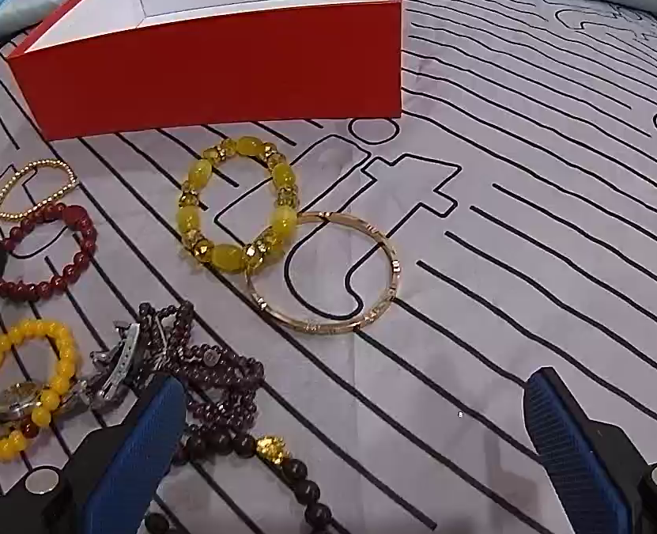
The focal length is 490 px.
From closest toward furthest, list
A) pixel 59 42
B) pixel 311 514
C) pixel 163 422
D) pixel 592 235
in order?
pixel 163 422 < pixel 311 514 < pixel 592 235 < pixel 59 42

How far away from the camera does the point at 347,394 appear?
161 mm

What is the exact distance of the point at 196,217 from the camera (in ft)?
0.692

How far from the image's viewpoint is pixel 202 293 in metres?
0.192

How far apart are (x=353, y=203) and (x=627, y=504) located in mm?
167

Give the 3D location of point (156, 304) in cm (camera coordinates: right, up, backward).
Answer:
(-7.0, -1.6, -19.1)

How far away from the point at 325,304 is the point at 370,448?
58 millimetres

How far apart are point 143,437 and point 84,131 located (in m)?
0.238

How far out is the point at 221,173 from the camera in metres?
0.232

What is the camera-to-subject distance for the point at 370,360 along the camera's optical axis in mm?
168

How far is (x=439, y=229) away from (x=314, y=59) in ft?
0.334

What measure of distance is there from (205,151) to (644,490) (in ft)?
0.741

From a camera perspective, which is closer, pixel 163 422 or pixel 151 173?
pixel 163 422

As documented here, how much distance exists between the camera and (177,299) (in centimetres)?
19.1

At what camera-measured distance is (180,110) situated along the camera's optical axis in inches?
9.86

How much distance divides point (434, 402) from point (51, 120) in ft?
0.877

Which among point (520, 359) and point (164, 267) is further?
point (164, 267)

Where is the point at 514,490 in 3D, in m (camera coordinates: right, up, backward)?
(0.057, -0.070, -0.133)

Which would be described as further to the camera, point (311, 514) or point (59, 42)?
point (59, 42)

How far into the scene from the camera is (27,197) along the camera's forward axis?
0.243 metres

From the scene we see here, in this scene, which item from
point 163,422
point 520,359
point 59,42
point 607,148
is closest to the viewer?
point 163,422

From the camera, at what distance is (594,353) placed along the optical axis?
155 millimetres

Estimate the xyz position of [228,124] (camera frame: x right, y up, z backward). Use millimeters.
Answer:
(-55, 77, -256)
